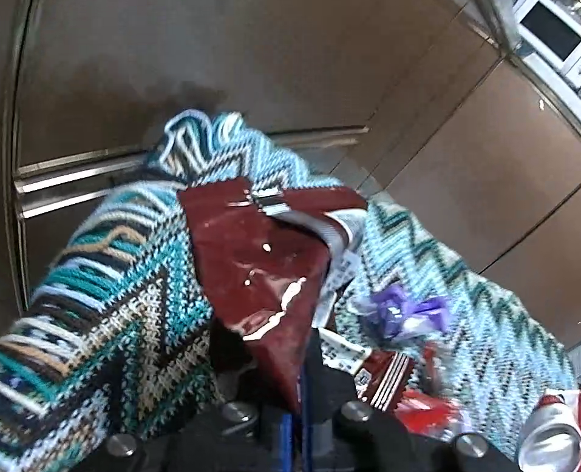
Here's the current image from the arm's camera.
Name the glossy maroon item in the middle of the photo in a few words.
a crumpled wrapper

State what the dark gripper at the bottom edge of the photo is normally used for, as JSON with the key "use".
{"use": "grasping and holding objects"}

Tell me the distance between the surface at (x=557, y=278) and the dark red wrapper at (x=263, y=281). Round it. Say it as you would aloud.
One hundred twenty-five centimetres

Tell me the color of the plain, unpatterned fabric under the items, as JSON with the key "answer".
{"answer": "The fabric is not plain; it has a zigzag pattern in teal, blue, white and black."}

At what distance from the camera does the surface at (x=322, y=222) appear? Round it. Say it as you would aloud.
Eleven centimetres

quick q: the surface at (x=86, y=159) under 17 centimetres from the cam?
No

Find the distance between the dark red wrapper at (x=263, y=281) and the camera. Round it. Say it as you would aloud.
Nine centimetres

